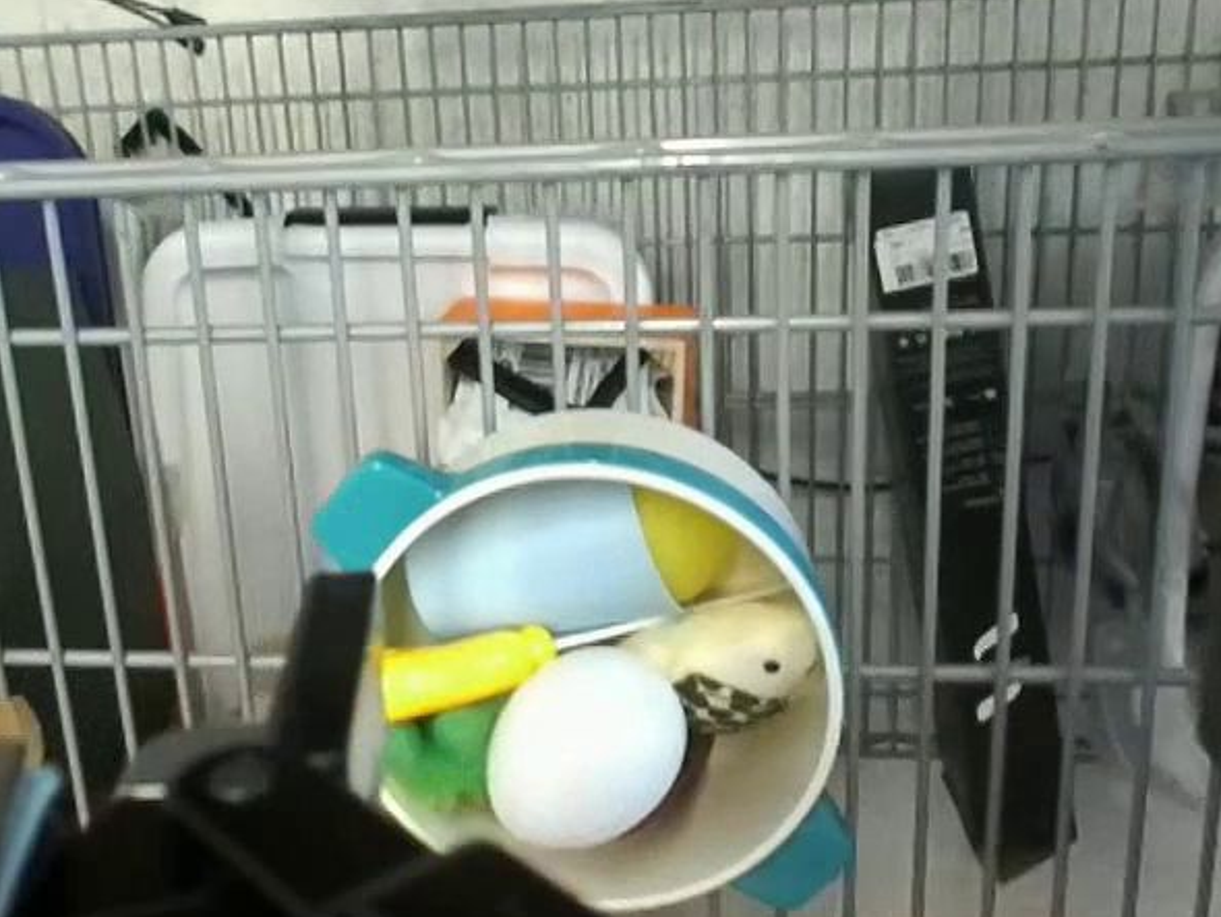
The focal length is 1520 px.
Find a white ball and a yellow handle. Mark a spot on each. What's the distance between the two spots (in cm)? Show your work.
White ball: pixel (586, 735), depth ≈ 35.7 cm
Yellow handle: pixel (439, 677), depth ≈ 37.0 cm
Gap in the image plane ≈ 3.7 cm
Depth gap = 37.0 − 35.7 = 1.3 cm
Straight-line distance = √(gap in the image plane² + depth gap²) = √(3.7² + 1.3²) = 3.9 cm
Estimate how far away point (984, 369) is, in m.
0.857
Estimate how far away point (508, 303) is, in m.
0.800
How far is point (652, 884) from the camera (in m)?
0.394
